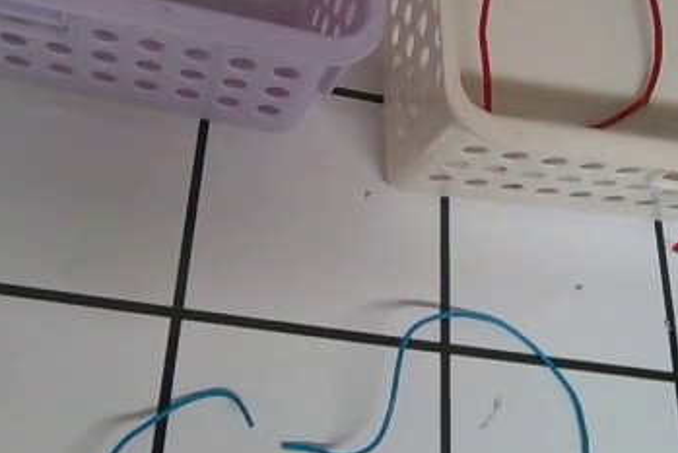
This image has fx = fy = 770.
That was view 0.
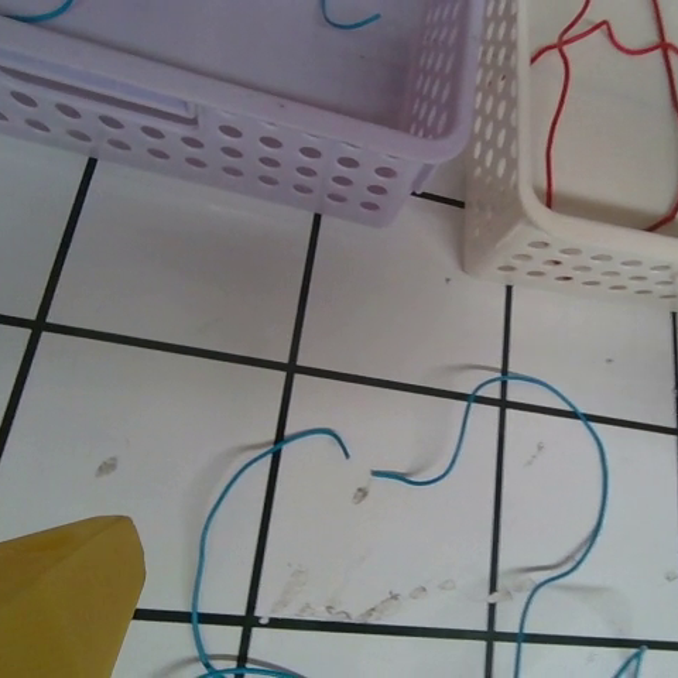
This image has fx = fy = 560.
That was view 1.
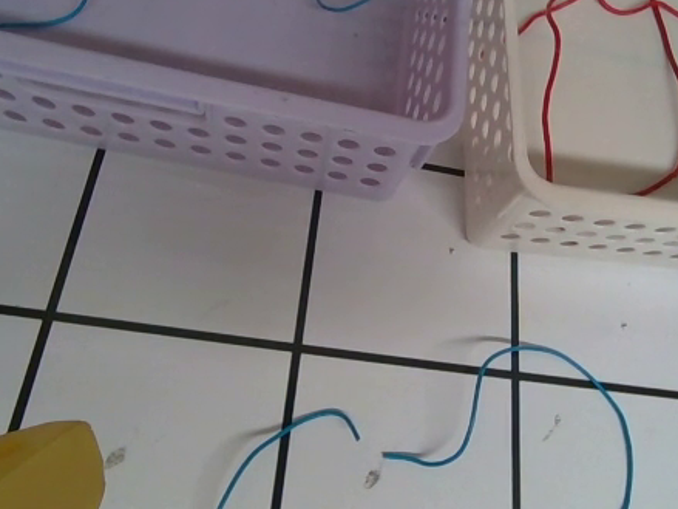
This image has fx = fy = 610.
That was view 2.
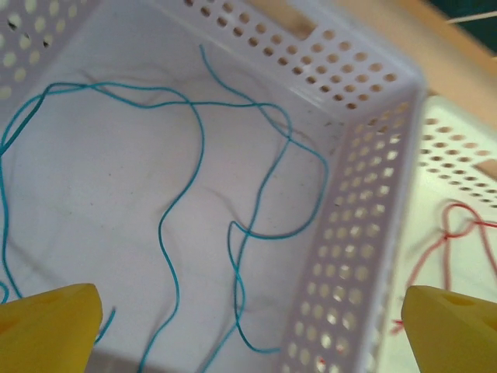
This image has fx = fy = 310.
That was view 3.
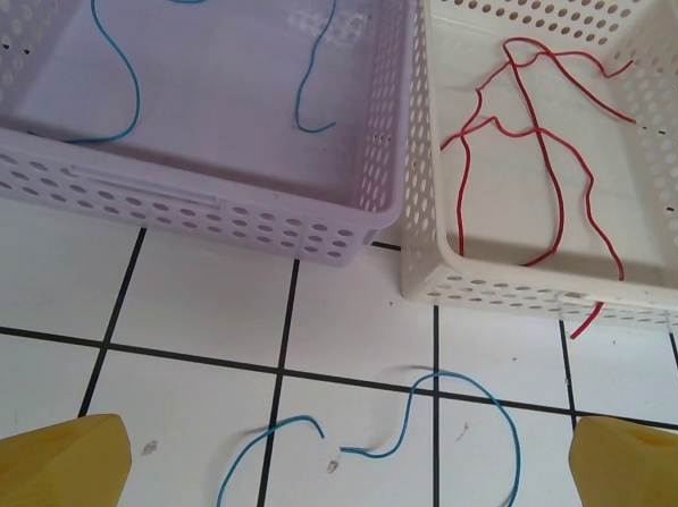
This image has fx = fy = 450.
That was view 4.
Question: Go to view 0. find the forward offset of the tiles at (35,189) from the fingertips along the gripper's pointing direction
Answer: 16.8 cm

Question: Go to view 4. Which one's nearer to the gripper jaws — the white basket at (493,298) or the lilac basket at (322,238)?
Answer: the lilac basket

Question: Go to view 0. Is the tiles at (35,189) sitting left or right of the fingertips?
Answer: left

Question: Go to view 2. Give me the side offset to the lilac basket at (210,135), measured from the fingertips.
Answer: left: 7.6 cm

